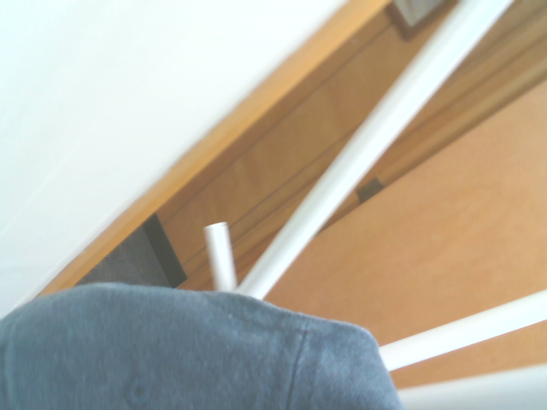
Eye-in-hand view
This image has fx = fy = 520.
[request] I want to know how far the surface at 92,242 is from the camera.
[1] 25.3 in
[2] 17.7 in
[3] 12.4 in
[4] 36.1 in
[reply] [4]
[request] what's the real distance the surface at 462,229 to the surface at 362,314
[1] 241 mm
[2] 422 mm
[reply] [2]
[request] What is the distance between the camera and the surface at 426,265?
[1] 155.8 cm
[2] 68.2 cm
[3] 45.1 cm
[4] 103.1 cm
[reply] [1]
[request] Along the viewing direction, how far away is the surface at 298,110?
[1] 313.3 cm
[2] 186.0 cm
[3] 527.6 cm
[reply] [2]
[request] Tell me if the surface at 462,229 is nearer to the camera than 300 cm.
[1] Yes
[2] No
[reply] [1]
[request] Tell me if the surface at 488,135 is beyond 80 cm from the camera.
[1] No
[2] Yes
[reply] [2]
